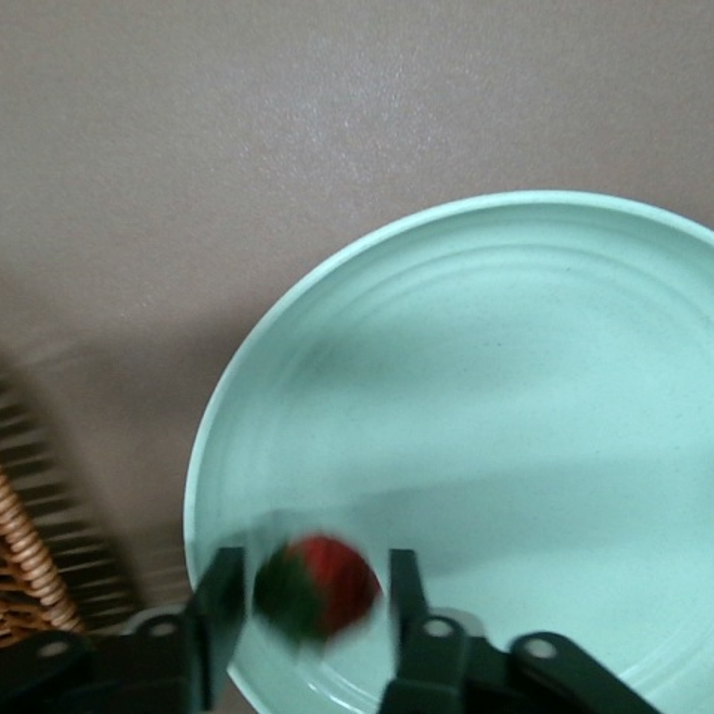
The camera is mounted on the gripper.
[request] Relative to the plate at (552, 393), is the camera's pointing error a leftward one?
[reply] Yes.
[request] For the plate at (552, 393) to come early in a sideways sweep across the picture, which side should the sweep start on, right or left?
[reply] Right.
